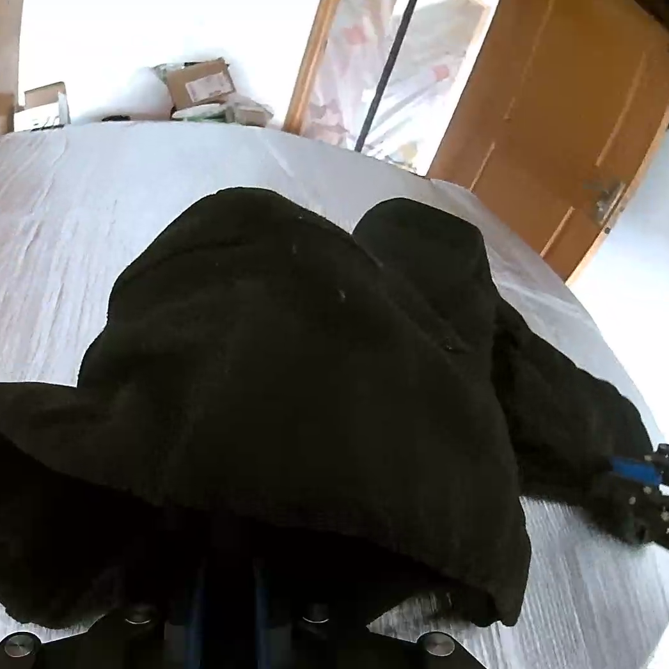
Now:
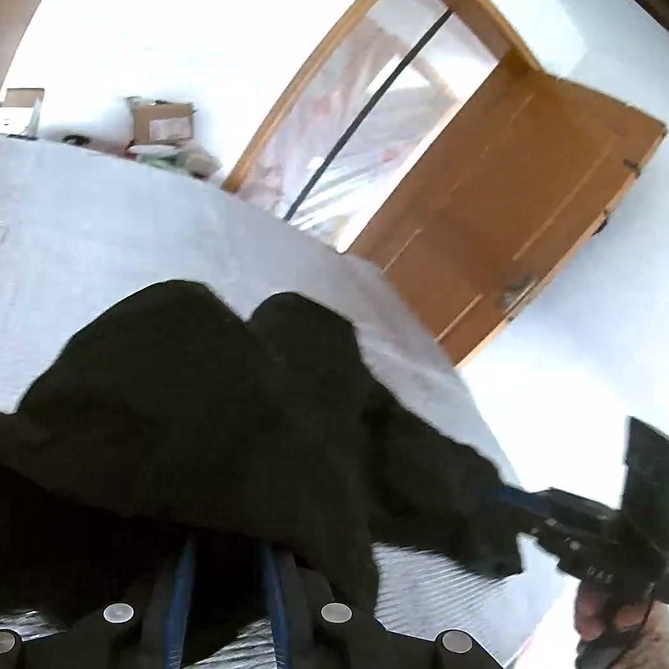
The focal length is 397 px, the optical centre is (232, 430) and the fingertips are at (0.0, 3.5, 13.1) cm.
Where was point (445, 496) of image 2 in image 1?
[592, 440]
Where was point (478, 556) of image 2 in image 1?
[624, 517]
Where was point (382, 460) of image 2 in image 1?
[512, 400]
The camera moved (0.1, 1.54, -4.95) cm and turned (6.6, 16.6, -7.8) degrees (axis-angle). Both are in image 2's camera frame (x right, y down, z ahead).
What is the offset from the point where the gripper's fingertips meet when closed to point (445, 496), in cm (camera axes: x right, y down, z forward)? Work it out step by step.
Same point in image 1: (592, 440)
Lens distortion: too large to triangulate
Depth ≈ 25.7 cm
Right of the camera ≈ 15.5 cm
Down from the camera ≈ 4.8 cm
Offset = (right, down, depth) - fingertips = (15.5, 4.8, 25.7) - (0.0, 3.5, 13.1) = (15.5, 1.3, 12.6) cm
Is that point where the fingertips would close? no
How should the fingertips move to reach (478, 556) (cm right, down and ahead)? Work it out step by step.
Same point in image 1: (624, 517)
Lens distortion: too large to triangulate
Depth ≈ 25.9 cm
Right of the camera ≈ 19.5 cm
Down from the camera ≈ 10.0 cm
Offset = (right, down, depth) - fingertips = (19.5, 10.0, 25.9) - (0.0, 3.5, 13.1) = (19.5, 6.5, 12.8) cm
Is that point where the fingertips would close? no
